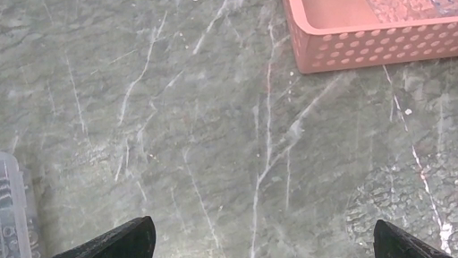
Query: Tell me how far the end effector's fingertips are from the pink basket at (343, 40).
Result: 24.2 cm
